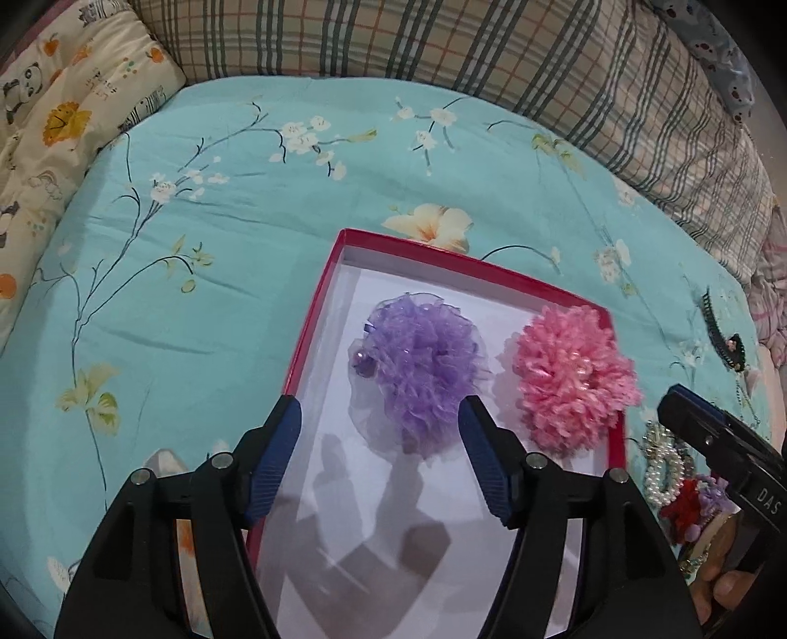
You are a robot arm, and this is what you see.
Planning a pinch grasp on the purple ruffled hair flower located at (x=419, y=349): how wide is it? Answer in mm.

62 mm

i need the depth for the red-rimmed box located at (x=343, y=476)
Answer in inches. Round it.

5 in

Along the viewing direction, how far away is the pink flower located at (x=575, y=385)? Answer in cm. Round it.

14 cm

